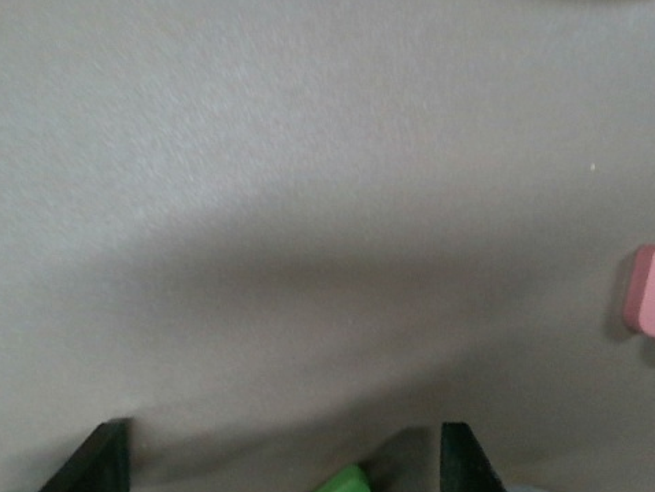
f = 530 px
Prompt: camera to the point at (200, 333) distance pls
I need it in cm. Format: JSON
Response: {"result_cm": 14.6}

Prompt: Say the depth of the point at (329, 325). I need it in cm. Format: JSON
Response: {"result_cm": 14.9}

Prompt: Estimate the camera's range to the point at (373, 15). I need it in cm. Format: JSON
Response: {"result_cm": 14.5}

Prompt: In this picture, how far from the camera is the point at (265, 99) in cm? Format: JSON
Response: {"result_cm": 14.4}

Prompt: So how far away from us is the point at (504, 474) in this picture in cm? Format: JSON
Response: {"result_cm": 15.7}

